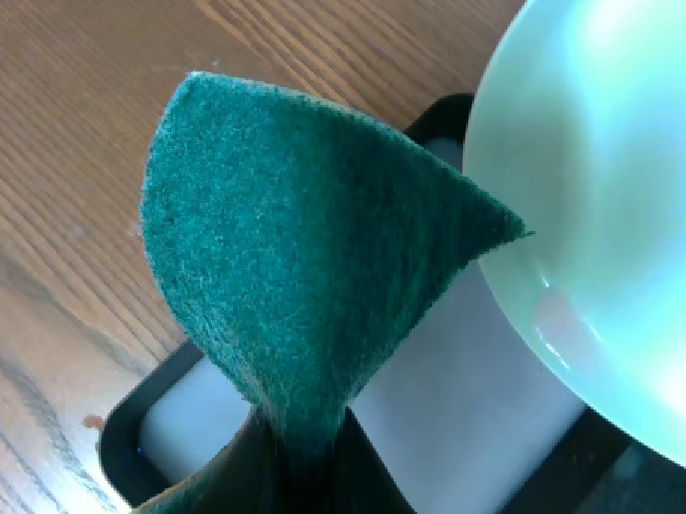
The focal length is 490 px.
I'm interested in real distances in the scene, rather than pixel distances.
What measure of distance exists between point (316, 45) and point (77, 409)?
254mm

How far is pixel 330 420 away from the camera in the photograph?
7.9cm

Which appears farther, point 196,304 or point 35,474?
point 35,474

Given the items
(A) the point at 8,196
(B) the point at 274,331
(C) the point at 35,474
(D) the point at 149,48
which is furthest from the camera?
(D) the point at 149,48

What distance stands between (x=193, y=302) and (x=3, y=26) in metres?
0.31

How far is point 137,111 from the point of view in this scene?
28.1 centimetres

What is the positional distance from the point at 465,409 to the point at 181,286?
0.23 meters

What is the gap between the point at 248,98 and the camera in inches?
3.15

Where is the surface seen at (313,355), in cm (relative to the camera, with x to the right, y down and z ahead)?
(-0.5, 1.6, 7.8)

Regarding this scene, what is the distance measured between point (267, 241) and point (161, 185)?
21mm

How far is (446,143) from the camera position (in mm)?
298

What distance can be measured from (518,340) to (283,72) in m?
0.21

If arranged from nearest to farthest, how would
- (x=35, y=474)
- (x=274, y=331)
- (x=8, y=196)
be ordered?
1. (x=274, y=331)
2. (x=35, y=474)
3. (x=8, y=196)

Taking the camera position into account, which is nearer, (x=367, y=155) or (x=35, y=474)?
(x=367, y=155)

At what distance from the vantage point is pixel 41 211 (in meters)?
0.26

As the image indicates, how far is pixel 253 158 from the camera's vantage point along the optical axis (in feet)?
0.26

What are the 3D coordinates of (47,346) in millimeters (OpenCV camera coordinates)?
(-160, 48, 250)

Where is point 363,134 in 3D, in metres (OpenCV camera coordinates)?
(0.003, -0.020, 0.082)

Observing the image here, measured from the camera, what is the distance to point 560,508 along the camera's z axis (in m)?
0.27

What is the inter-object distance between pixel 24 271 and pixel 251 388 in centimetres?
23.7

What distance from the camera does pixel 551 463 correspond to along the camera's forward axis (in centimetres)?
26.9

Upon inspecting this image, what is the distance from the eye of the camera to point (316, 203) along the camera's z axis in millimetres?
78

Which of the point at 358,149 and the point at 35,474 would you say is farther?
the point at 35,474
